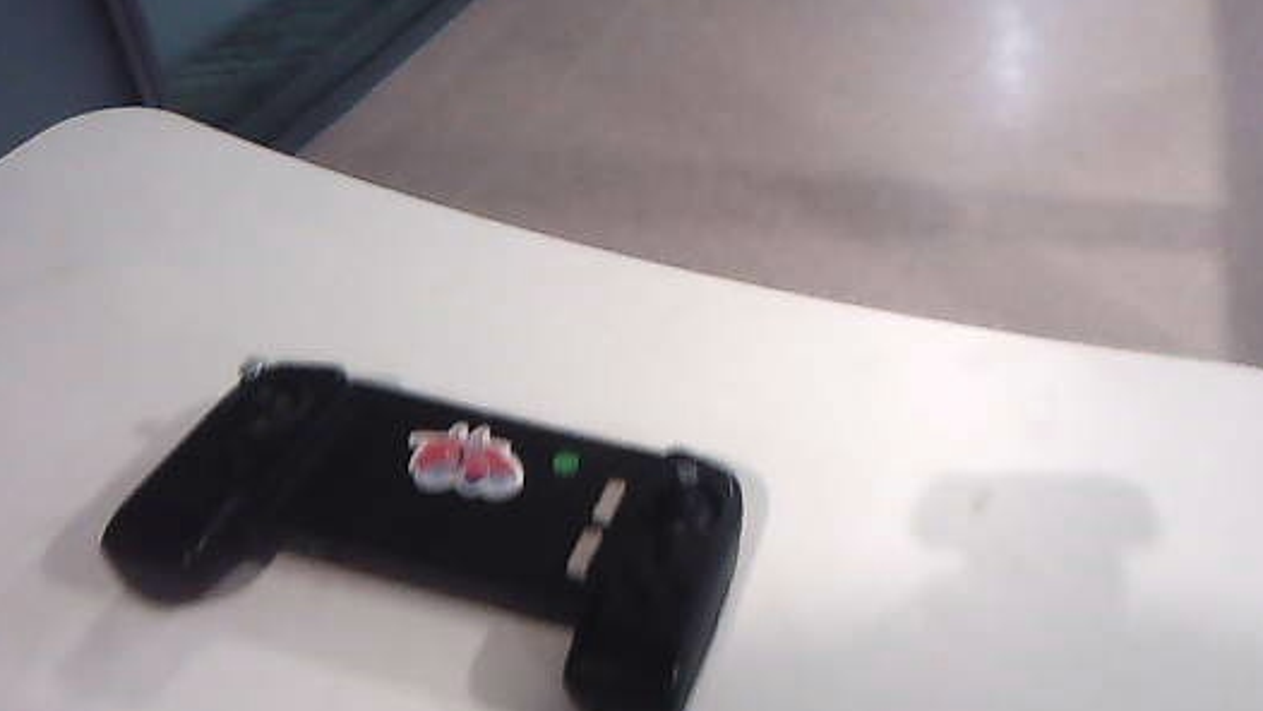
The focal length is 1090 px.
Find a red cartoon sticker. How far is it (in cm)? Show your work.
Location: (474, 464)
Edges: (411, 454), (521, 467)
Size in the image = √((521 − 411)² + (467 − 454)²) = 111 px
Actual size ≈ 4.3 cm
Depth = focal length × actual size / size in the image = 1090 × 4.3 / 111 = 42.2 cm
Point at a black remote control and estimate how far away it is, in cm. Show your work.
Location: (603, 536)
Edges: (170, 454), (719, 613)
Size in the image = √((719 − 170)² + (613 − 454)²) = 572 px
Actual size ≈ 20.8 cm
Depth = focal length × actual size / size in the image = 1090 × 20.8 / 572 = 39.6 cm
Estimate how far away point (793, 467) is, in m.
0.468
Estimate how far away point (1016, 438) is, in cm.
48.4
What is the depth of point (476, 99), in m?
1.926
